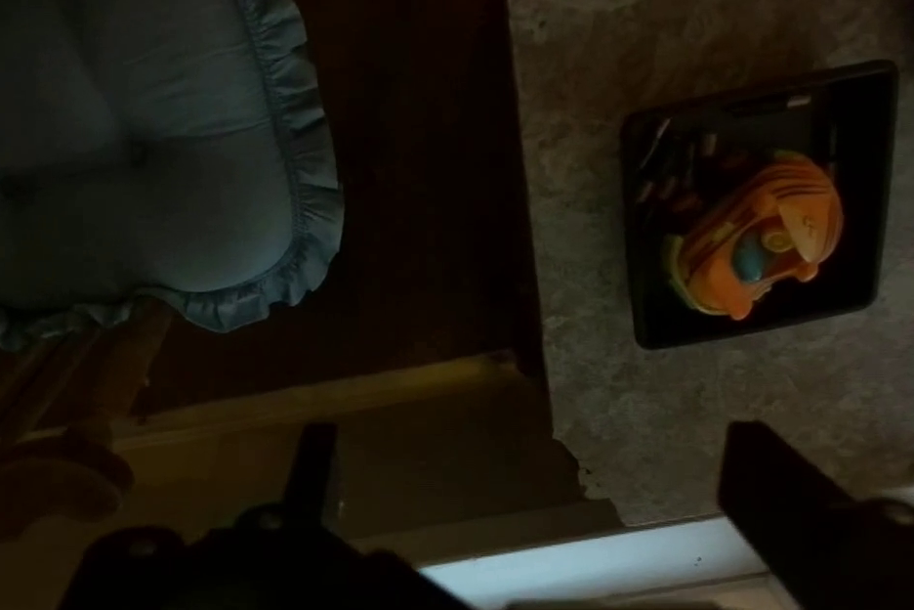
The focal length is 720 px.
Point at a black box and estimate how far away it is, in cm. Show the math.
Pixel: (859, 281)
Opposite edges: (624, 232), (891, 182)
Size in the image = √((891 − 624)² + (232 − 182)²) = 272 px
Real size ≈ 18.2 cm
Distance from the camera = focal length × real size / size in the image = 720 × 18.2 / 272 = 48.2 cm
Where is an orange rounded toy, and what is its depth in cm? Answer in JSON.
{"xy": [762, 231], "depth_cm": 48.1}
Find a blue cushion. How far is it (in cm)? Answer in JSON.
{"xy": [132, 153], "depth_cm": 63.1}
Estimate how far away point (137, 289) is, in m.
0.648
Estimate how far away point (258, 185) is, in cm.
62.3
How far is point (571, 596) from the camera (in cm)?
77.6
